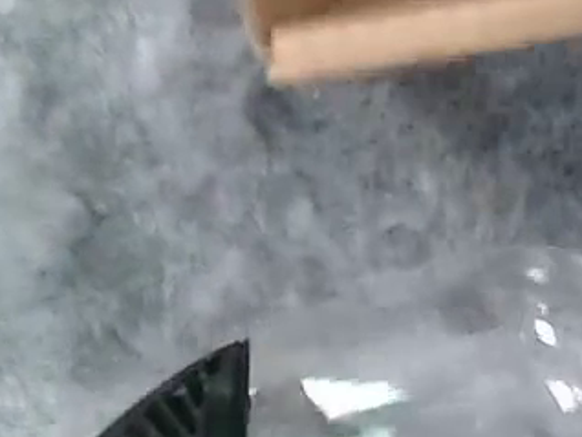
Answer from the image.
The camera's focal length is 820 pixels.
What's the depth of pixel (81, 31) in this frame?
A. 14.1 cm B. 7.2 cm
A
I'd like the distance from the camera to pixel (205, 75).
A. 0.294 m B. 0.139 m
B
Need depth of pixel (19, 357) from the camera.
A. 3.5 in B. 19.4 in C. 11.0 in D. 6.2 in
D
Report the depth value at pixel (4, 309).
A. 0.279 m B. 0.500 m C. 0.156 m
C
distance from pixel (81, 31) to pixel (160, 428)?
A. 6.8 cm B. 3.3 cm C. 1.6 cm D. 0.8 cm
A
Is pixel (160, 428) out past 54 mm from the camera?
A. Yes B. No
A
